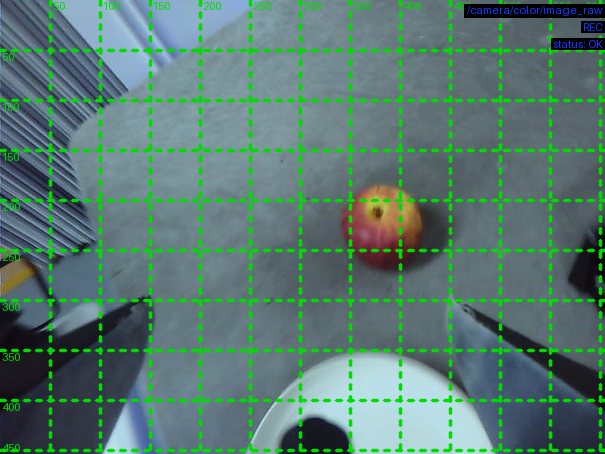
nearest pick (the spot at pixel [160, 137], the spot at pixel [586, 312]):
The spot at pixel [586, 312].
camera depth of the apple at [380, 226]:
14.3 inches.
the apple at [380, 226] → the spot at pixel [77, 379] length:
11.8 inches.
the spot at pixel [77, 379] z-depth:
3.4 inches.
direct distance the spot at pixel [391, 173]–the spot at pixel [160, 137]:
13.7 inches.
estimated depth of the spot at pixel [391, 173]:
18.1 inches.
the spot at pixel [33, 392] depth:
2.9 inches.
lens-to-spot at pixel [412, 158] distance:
18.2 inches.
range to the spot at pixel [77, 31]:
46.2 inches.
